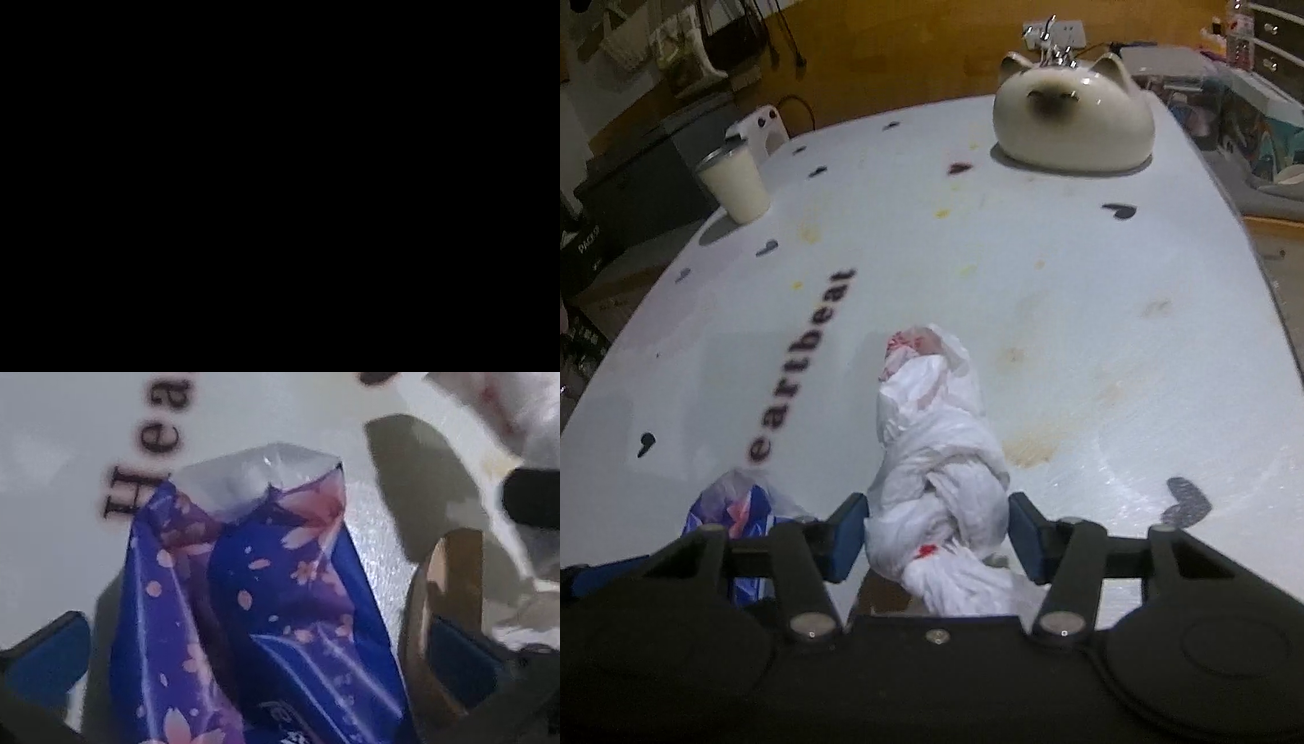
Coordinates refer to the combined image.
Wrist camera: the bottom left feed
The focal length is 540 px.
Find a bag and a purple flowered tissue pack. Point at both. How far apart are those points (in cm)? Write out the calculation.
Bag: at (527, 413), depth ≈ 17.5 cm
Purple flowered tissue pack: at (253, 616), depth ≈ 14.4 cm
Difference in the image plane ≈ 11.6 cm
Depth difference = 17.5 − 14.4 = 3.1 cm
Distance = √(difference in the image plane² + depth difference²) = √(11.6² + 3.1²) = 12.0 cm
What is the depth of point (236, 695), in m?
0.141
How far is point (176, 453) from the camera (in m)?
0.229
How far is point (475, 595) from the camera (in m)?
0.197
